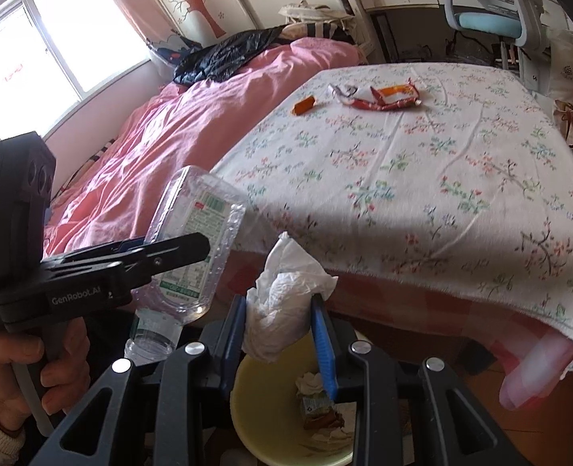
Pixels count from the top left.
Question: Checking: how far is pixel (136, 133) from my camera right now?
Answer: 89.1 cm.

Question: The bottle at (208, 221) and pixel (135, 63): distance? (Use 'n/a' if it's out of view.)
Answer: 183.6 cm.

Question: Farther one, the crumpled white tissue at (283, 305) or pixel (272, 103)? (Use 'n/a' if it's out of view.)
Answer: Pixel (272, 103).

